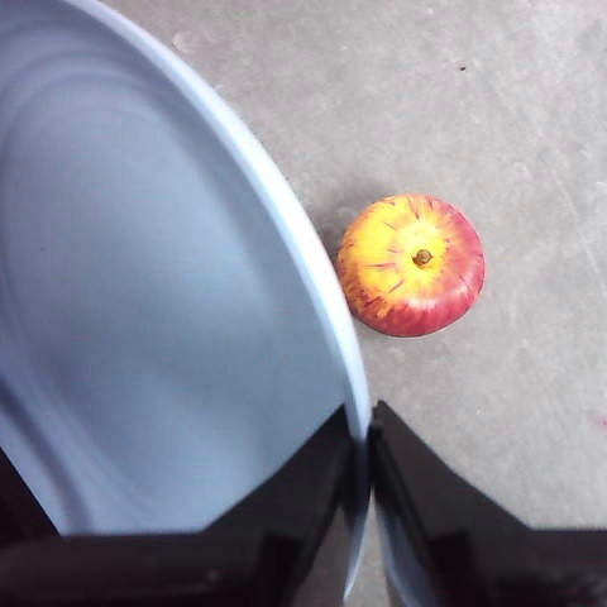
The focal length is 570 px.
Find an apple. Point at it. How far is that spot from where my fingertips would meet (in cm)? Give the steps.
Where the fingertips would meet: pixel (368, 442), depth: about 12.3 cm
Apple: pixel (411, 266), depth: about 28.0 cm
Forward = object depth - fingertip depth = 28.0 - 12.3 = 15.7 cm
Right of the fingertips: about 2.2 cm
Down from the fingertips: about -4.8 cm
Straight-line distance = sqrt(forward^2 + right^2 + down^2) = sqrt(15.7^2 + 2.2^2 + (-4.8)^2) = 16.6 cm
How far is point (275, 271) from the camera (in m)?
0.137
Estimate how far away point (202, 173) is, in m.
0.136
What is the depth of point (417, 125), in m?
0.387
